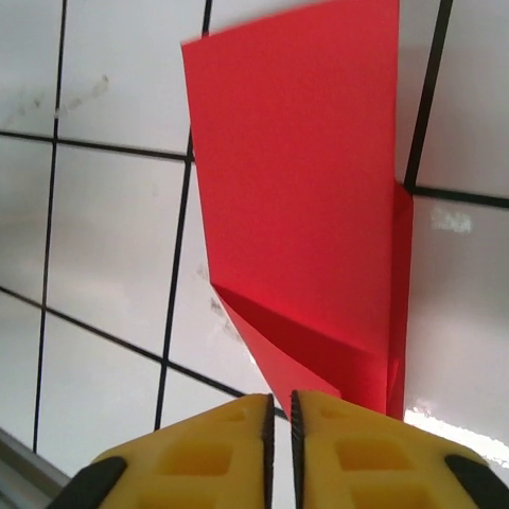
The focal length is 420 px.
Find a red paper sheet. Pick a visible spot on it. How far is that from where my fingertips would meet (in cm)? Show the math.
Where the fingertips would meet: at (283, 413), depth: about 9.3 cm
Red paper sheet: at (292, 90), depth: about 13.9 cm
Forward = object depth - fingertip depth = 13.9 - 9.3 = 4.6 cm
Right of the fingertips: about 0.4 cm
Down from the fingertips: about -9.0 cm
Total distance = sqrt(forward^2 + right^2 + down^2) = sqrt(4.6^2 + 0.4^2 + (-9.0)^2) = 10.1 cm
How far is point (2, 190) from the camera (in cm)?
26.6
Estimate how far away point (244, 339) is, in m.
0.18
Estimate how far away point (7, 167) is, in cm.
26.2
